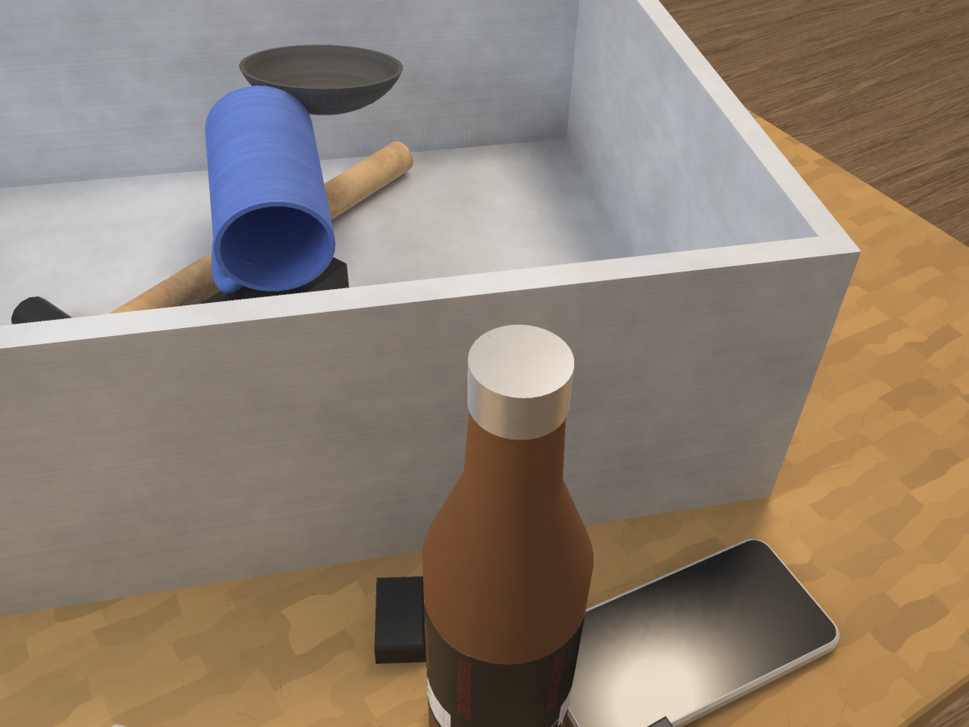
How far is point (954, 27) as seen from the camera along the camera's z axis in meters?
2.42

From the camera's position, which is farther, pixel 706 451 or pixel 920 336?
pixel 920 336

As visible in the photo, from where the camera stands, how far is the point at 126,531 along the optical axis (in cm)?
43.7

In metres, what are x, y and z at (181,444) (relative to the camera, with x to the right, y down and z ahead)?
(-0.131, 0.035, 0.406)

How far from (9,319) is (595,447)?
0.40m

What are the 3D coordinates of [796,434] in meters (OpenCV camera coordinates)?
(0.185, 0.042, 0.560)

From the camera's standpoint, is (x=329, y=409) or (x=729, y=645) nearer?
(x=329, y=409)

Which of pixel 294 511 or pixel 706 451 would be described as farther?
pixel 706 451

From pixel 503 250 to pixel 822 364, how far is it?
0.23 meters

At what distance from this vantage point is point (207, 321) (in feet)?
1.20

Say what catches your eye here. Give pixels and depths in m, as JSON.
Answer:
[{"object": "phone", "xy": [695, 640], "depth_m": 0.451}, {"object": "mug", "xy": [263, 174], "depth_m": 0.508}]

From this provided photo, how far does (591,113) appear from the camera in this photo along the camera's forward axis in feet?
2.35

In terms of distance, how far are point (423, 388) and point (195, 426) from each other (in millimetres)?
98

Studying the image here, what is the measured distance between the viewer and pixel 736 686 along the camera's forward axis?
0.43m

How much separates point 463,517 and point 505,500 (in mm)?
21

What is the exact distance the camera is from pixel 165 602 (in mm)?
469

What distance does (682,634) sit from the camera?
0.45 metres

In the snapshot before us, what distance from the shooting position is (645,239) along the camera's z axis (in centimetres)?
63.4
